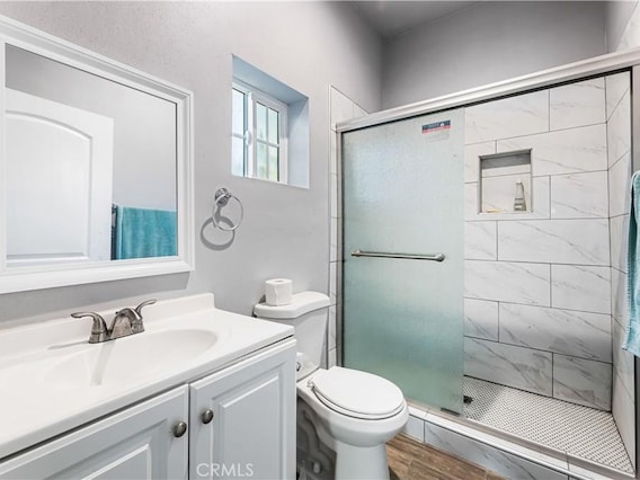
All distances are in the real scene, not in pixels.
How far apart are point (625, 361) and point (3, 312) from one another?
2476 millimetres

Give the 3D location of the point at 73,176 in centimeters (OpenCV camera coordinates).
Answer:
(-76, -20, 95)

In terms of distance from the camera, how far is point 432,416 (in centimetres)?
176

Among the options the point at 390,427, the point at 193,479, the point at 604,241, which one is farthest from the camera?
the point at 604,241

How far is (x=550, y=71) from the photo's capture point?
153 cm

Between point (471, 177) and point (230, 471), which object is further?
point (471, 177)

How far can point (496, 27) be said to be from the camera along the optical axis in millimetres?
2338

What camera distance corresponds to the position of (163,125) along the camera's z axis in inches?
46.6

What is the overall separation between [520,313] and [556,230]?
598mm

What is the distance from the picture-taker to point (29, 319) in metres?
0.85

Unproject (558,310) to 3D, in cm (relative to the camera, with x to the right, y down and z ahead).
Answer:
(153, 45, 213)

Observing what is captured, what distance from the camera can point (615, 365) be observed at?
74.2 inches

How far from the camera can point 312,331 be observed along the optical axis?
5.36 feet

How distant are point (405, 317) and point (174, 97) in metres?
1.63

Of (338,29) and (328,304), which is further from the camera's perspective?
(338,29)

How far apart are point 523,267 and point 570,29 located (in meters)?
1.57

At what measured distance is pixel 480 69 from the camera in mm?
2406

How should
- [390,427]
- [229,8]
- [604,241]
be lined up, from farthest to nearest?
1. [604,241]
2. [229,8]
3. [390,427]

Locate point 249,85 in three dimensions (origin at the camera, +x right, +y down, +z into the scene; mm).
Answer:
(-384, -835, 1700)

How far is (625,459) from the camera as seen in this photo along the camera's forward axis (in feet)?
4.87

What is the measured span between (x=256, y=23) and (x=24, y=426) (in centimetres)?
174

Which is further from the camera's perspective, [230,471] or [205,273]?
[205,273]

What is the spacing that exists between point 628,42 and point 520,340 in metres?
1.75
